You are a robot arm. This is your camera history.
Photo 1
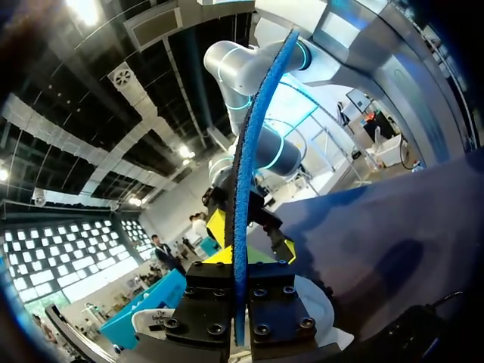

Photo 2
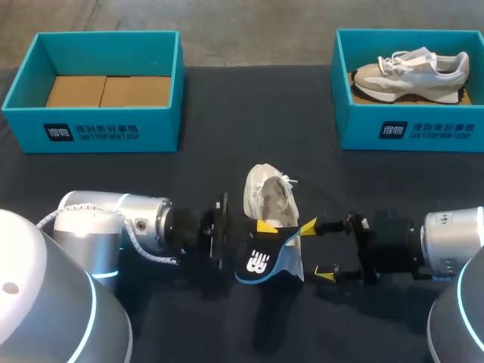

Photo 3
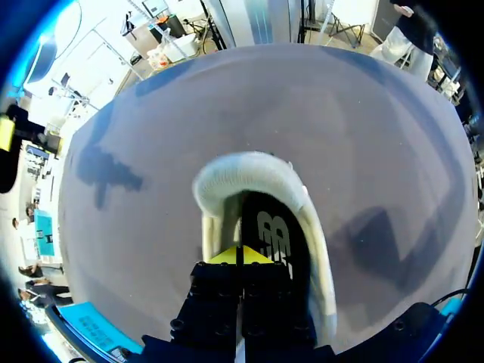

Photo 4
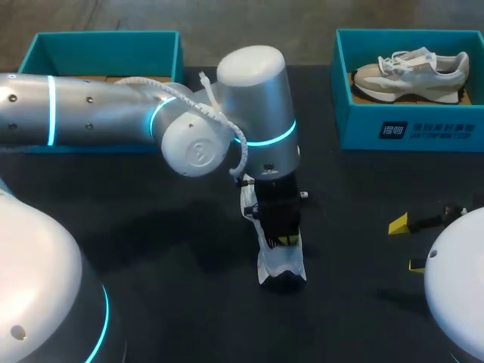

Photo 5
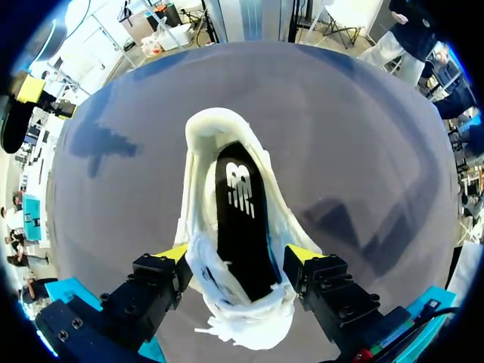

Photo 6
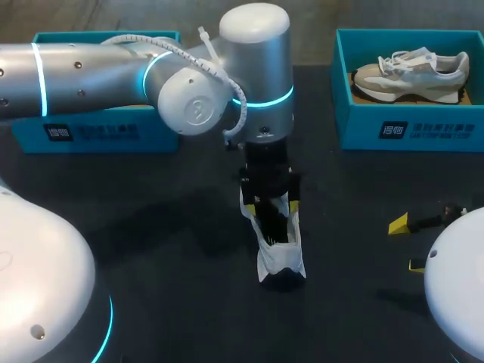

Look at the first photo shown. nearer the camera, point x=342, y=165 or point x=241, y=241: point x=241, y=241
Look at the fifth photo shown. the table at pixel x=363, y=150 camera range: 0.2m
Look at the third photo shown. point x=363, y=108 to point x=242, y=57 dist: 0.2m
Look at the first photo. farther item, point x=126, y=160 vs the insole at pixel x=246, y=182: point x=126, y=160
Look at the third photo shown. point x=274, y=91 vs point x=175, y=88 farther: point x=175, y=88
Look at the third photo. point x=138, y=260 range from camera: 0.2m
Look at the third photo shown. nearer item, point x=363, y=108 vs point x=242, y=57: point x=363, y=108
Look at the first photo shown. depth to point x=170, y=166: 6.9m
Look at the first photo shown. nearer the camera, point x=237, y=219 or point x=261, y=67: point x=237, y=219
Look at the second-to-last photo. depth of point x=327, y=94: 0.2m
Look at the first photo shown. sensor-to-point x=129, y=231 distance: 6.3m
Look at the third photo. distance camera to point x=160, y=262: 0.2m
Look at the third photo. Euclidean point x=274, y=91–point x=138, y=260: 0.3m
